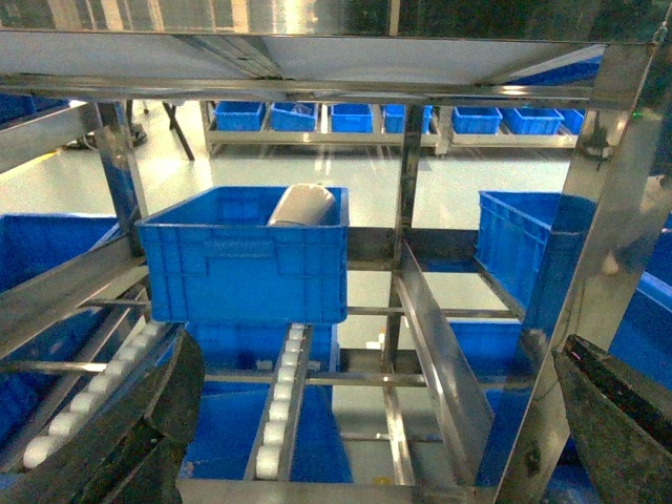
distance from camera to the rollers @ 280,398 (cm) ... 52
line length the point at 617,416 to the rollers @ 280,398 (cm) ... 49
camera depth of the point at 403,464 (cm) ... 94
